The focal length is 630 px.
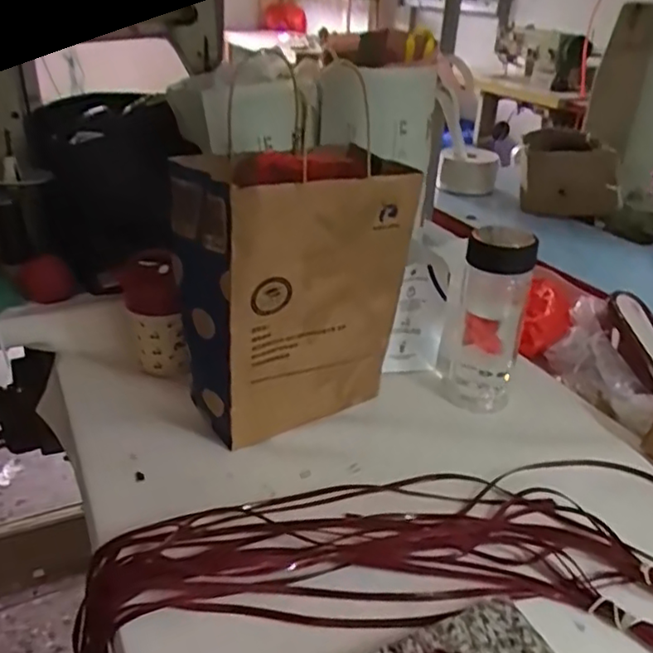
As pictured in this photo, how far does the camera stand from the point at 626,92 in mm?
1255

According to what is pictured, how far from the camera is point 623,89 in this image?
1.25m

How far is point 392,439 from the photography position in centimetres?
73.7

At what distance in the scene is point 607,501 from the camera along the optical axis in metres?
0.65

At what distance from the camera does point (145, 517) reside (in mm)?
621

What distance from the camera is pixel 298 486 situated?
0.67 m

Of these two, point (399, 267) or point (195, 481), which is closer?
point (195, 481)

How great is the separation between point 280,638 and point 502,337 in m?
0.44

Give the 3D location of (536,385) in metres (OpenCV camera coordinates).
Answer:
(0.266, 0.075, 0.799)

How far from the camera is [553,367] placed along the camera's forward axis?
0.95 metres

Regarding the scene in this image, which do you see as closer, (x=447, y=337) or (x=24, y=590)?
(x=447, y=337)

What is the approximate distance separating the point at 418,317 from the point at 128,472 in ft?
1.40

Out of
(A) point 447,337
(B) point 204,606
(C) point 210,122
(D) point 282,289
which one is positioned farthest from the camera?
(C) point 210,122

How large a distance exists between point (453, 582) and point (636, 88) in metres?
1.09

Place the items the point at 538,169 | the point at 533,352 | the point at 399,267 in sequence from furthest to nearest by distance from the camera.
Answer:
the point at 538,169, the point at 533,352, the point at 399,267

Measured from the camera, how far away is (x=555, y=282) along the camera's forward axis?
1034mm

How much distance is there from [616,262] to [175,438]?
93.3cm

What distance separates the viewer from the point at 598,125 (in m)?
1.33

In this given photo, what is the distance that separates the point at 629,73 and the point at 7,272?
47.02 inches

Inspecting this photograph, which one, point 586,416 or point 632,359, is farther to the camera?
point 632,359

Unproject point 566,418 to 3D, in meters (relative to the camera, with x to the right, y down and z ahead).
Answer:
(0.293, 0.112, 0.771)

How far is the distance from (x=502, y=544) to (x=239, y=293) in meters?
0.35

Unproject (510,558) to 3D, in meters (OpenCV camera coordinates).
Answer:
(0.170, 0.215, 0.586)
